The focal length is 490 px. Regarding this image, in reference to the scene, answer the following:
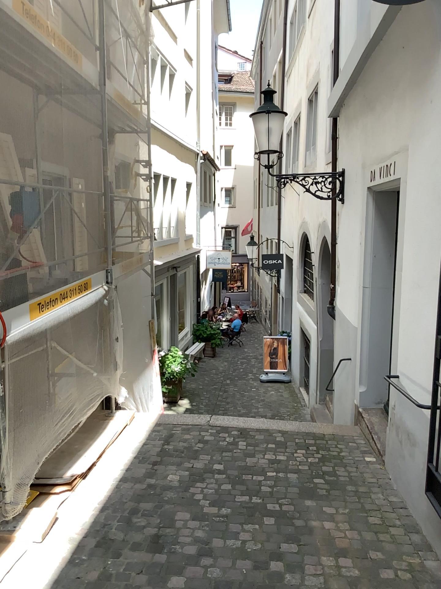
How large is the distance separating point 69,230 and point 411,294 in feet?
8.90

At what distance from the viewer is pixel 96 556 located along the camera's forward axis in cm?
277

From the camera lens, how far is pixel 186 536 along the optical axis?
9.86 ft

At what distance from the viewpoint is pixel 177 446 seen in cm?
469

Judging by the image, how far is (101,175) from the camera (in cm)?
486

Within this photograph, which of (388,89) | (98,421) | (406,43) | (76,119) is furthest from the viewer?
(98,421)

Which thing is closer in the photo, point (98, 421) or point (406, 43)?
point (406, 43)

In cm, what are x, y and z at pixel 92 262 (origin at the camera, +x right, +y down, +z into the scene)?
(-125, -29, 472)

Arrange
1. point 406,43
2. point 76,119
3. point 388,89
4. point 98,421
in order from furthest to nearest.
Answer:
point 98,421, point 76,119, point 388,89, point 406,43

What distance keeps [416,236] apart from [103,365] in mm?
3129

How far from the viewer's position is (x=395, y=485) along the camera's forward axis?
12.2ft

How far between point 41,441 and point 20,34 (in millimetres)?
2662

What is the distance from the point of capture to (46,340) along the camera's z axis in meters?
3.55

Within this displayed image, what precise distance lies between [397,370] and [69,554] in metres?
2.53

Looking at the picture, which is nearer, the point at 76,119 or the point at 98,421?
the point at 76,119

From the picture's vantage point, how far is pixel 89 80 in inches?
179

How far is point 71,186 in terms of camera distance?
4.07 metres

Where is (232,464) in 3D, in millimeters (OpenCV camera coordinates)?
(91, 1475, 4211)

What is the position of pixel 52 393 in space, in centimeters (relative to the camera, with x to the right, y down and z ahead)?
(-124, 74, 362)

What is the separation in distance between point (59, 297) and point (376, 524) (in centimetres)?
284

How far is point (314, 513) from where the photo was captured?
10.9 feet

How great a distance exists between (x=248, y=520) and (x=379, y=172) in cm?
304

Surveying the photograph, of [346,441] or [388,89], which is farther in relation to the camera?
[346,441]
